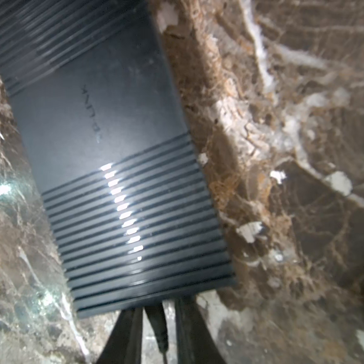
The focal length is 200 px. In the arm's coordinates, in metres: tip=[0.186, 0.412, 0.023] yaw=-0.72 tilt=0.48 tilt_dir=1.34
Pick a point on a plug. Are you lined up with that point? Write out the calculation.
Plug: pixel (157, 327)
Where the gripper would land: (157, 296)
Offset right in the picture ≈ 0.003 m
Offset up in the picture ≈ -0.007 m
Picture right, in the arm's axes = (cos(yaw), sin(yaw)) = (cos(-0.72), sin(-0.72)) = (0.752, -0.659)
Picture up, in the arm's axes = (-sin(yaw), cos(yaw)) = (0.659, 0.752)
Move = offset right × picture right + offset up × picture up = 0.003 × (0.752, -0.659) + (-0.007) × (0.659, 0.752) = (-0.002, -0.007) m
Target = tip + move = (0.186, 0.412) + (-0.002, -0.007) = (0.184, 0.405) m
Length of the move = √((-0.002)² + (-0.007)²) = 0.007 m
Lined up (within 0.02 m)? 0.007 < 0.02, so yes
